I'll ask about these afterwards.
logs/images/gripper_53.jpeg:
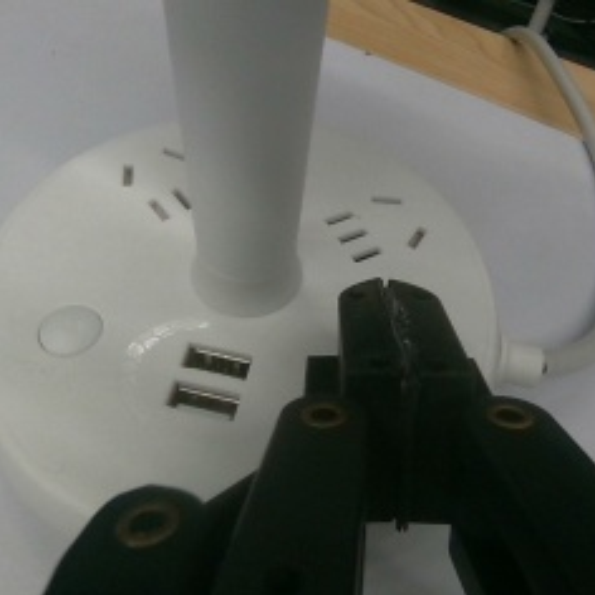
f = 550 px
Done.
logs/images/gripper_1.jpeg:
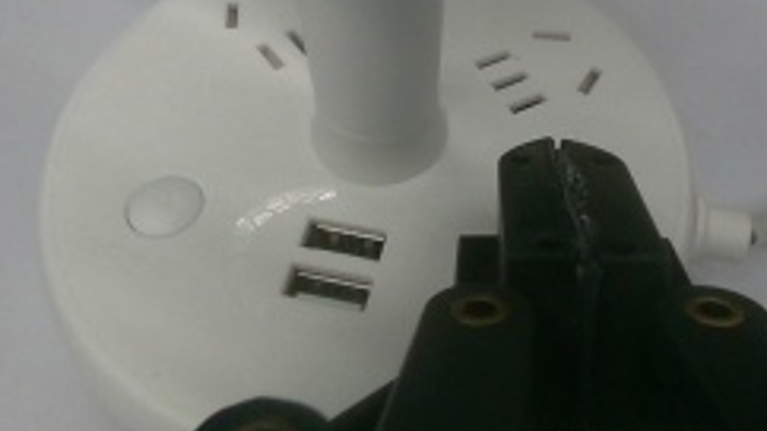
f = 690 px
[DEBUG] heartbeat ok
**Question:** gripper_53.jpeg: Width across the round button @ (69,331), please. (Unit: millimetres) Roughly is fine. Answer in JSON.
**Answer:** {"answer_mm": 12}

